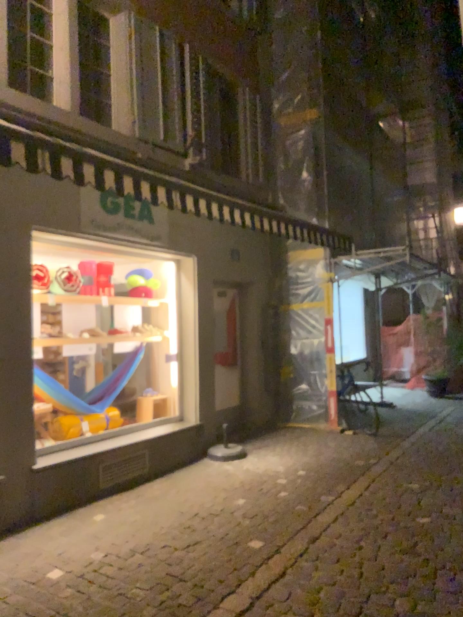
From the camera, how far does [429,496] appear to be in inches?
177

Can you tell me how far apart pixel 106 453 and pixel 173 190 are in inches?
99.5

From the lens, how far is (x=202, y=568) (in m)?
3.38

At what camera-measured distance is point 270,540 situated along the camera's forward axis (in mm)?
3799

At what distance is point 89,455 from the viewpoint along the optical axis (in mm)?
4703

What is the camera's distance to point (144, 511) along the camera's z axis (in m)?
4.38

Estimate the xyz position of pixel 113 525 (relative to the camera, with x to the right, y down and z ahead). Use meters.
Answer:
(-0.92, 1.76, 4.08)

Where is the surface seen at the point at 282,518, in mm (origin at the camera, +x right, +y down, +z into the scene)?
(416, 1744, 4180)

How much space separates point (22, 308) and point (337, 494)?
10.5 feet

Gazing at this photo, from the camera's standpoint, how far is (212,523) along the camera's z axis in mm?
4102

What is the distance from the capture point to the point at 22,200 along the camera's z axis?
4352 mm

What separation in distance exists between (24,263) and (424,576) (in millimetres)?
3713

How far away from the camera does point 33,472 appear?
13.9 feet

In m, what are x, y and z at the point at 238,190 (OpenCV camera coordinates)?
(0.08, -1.02, 4.77)

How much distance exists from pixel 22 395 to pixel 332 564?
2.69 metres

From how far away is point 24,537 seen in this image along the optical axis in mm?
3883
